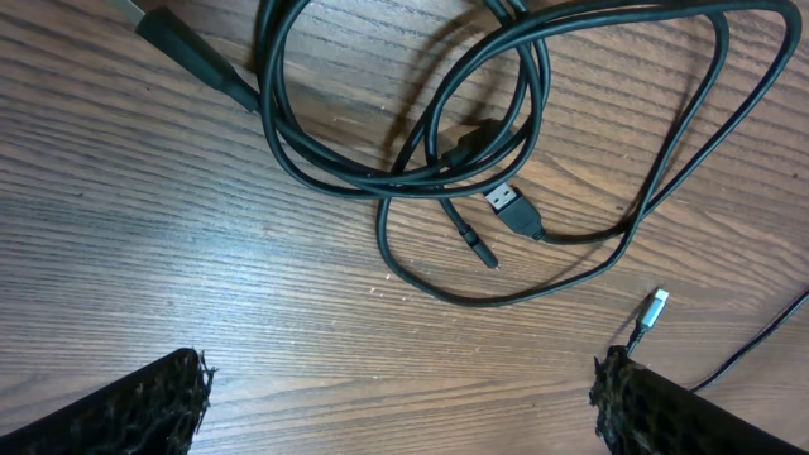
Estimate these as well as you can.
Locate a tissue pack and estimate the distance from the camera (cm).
I don't see a tissue pack.
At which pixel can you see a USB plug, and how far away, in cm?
column 506, row 202, 19.8 centimetres
